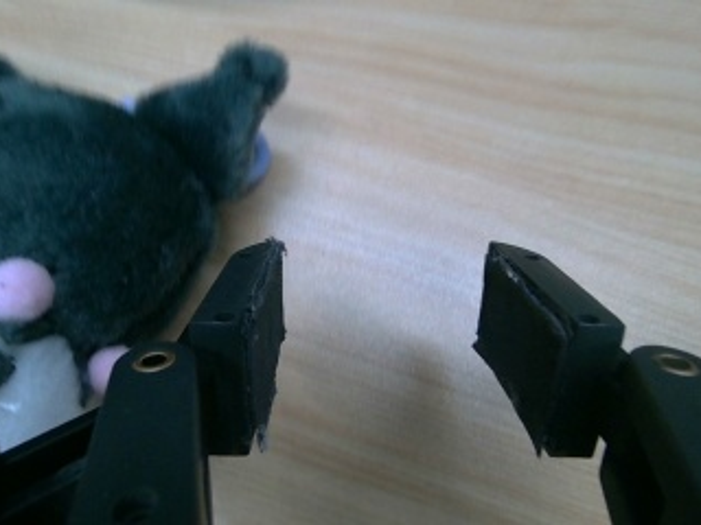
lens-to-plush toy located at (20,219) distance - 8cm
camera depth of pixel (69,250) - 8cm
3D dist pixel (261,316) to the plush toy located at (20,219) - 5cm
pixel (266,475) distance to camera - 11cm
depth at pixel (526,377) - 8cm
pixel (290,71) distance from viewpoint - 16cm
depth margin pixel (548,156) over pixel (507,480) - 4cm
